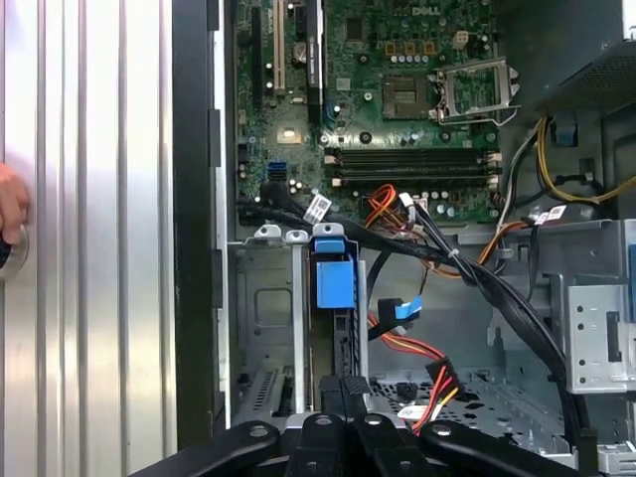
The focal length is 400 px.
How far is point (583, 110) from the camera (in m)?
0.34
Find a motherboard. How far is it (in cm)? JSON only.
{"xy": [365, 94], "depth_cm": 36.7}
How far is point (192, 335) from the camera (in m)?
0.21
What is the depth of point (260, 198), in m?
0.35
